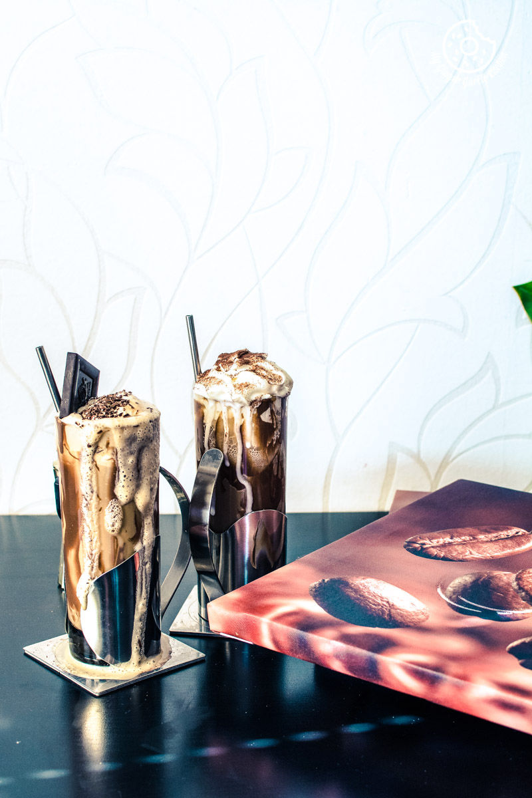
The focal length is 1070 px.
(1) Tell me how wide the black drinking straw near (x=48, y=376) is. (in inches)
Solution: approximately 0.2 inches
(2) Longest side of the iced coffee drink near (x=109, y=511) — how long in inches?
Solution: approximately 5.8 inches
(3) How wide does the hand have to open to take the chocolate bar piece in inches?
Solution: approximately 0.8 inches
(4) The chocolate bar piece vs the metal straw near (x=193, y=347), which is nearer the lens?
Solution: the chocolate bar piece
(5) how wide the iced coffee drink near (x=109, y=511) is in inches?
Solution: approximately 2.1 inches
